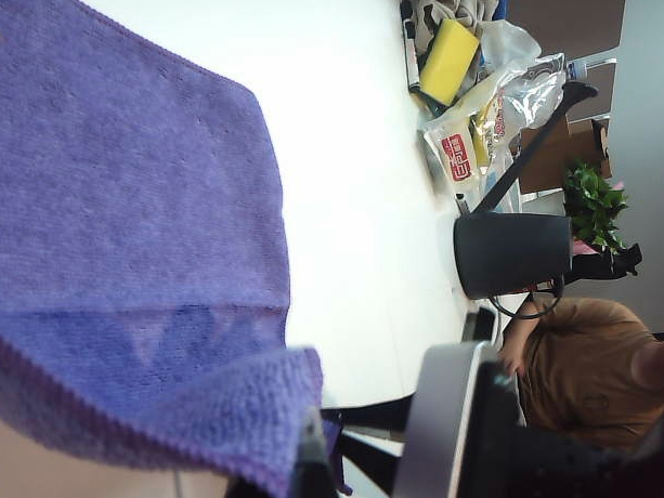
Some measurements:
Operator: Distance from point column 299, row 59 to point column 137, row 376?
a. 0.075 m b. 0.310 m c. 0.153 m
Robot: b. 0.310 m
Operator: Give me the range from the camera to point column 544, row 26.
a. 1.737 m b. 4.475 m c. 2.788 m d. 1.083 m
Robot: d. 1.083 m
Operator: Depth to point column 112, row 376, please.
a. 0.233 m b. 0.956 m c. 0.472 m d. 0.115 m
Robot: a. 0.233 m
